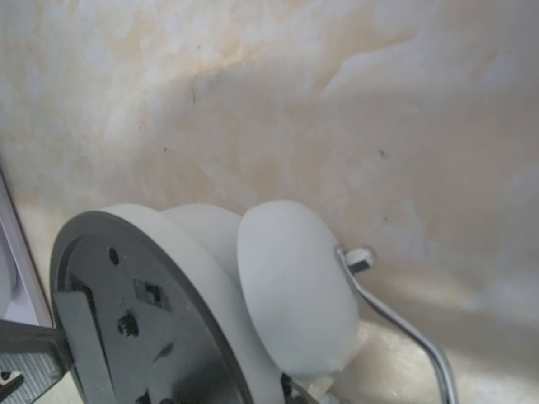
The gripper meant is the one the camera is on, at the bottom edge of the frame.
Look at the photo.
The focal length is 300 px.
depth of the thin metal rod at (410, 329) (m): 0.10
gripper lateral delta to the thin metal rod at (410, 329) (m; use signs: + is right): 0.05
